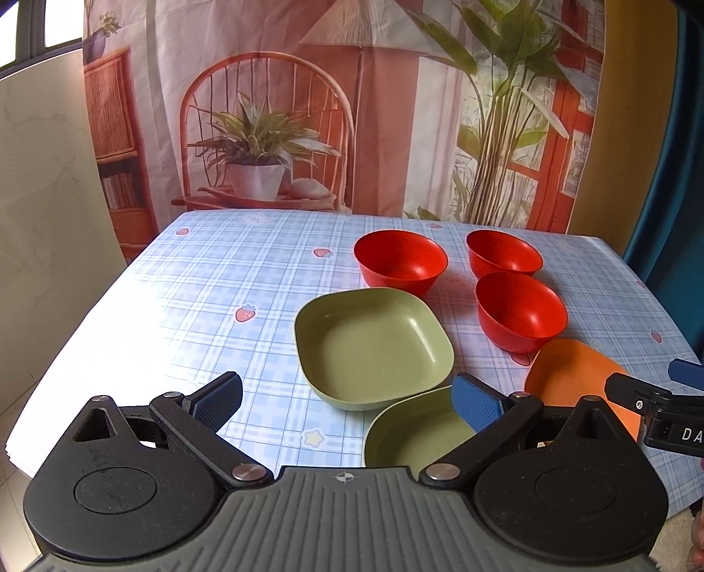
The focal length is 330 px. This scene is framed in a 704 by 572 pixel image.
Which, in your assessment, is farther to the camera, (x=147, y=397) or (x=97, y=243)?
(x=97, y=243)

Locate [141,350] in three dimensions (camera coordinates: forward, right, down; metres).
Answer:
(0.328, -0.239, 0.065)

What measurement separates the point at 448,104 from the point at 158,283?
0.602 metres

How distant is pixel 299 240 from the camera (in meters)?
0.518

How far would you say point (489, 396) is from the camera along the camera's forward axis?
0.103m

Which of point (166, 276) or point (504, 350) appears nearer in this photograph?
point (504, 350)

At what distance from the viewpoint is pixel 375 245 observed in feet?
1.444

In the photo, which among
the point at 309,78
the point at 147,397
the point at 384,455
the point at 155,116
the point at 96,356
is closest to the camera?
the point at 384,455

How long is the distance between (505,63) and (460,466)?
2.247ft

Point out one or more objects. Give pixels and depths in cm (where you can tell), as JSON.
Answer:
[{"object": "printed fabric backdrop", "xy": [307, 110], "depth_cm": 58.3}, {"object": "orange plate", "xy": [567, 374], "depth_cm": 30.4}, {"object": "white panel", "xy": [44, 175]}, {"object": "square green plate", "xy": [374, 347], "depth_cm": 34.0}]

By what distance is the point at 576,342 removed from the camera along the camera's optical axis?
0.305 m

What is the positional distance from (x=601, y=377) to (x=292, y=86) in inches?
27.70

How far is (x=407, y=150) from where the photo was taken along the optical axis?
0.618m

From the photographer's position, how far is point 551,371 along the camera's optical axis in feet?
1.004

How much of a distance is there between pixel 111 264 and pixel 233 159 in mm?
679

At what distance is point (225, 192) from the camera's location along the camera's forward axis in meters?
0.728

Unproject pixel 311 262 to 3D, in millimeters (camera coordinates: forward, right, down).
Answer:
(469, -49, -48)

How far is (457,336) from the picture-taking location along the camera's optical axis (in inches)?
14.23
